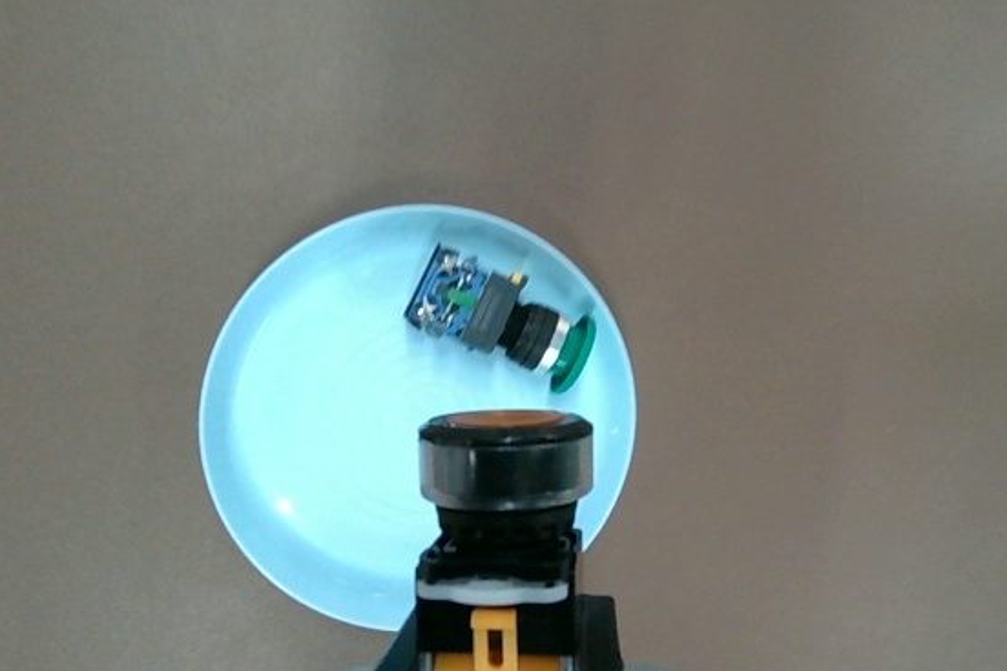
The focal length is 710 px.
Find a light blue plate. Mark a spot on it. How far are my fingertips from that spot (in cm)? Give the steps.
Where the fingertips would meet: at (513, 637), depth ≈ 16.4 cm
Light blue plate: at (321, 385), depth ≈ 30.2 cm
Ahead = object depth - fingertip depth = 30.2 - 16.4 = 13.8 cm
Right of the fingertips ≈ -9.0 cm
Down from the fingertips ≈ -5.6 cm
Total distance = sqrt(ahead^2 + right^2 + down^2) = sqrt(13.8^2 + (-9.0)^2 + (-5.6)^2) = 17.4 cm
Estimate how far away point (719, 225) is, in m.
0.346
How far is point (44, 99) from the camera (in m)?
0.266
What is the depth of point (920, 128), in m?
0.372
